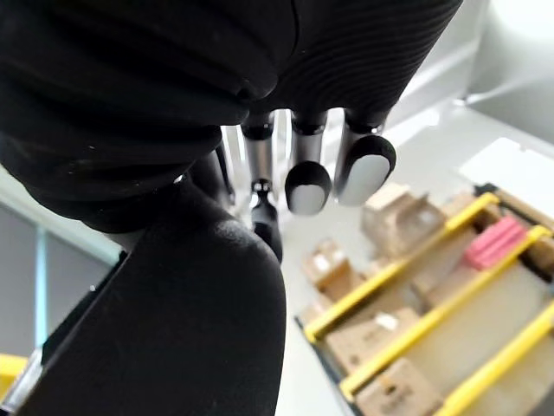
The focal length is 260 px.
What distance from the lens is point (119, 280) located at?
0.072 metres

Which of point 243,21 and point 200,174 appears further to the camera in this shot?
point 200,174

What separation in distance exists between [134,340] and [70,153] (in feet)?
0.156

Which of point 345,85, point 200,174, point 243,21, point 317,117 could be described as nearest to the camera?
point 243,21

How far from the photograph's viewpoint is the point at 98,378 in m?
0.063

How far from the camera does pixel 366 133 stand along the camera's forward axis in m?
0.098

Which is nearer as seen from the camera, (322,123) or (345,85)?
(345,85)

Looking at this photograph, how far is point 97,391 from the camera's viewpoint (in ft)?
0.206

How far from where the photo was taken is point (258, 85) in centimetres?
5.4

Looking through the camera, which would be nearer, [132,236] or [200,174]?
[132,236]

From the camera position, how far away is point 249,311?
8.3 cm

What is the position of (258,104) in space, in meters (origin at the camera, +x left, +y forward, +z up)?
(0.004, 0.085, 0.038)

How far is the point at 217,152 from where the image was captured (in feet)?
0.432

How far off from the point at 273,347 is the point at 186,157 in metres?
0.069

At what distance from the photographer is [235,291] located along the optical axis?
3.26 inches

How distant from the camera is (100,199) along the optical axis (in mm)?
79

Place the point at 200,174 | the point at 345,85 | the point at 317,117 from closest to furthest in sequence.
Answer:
1. the point at 345,85
2. the point at 317,117
3. the point at 200,174

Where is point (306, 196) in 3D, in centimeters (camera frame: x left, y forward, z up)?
(-1.7, 12.6, 1.2)

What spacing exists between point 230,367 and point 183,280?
1.16 inches

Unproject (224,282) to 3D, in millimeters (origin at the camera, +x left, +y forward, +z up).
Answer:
(15, 82, -20)

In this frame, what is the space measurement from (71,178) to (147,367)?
0.054m

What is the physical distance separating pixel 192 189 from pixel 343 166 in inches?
2.63
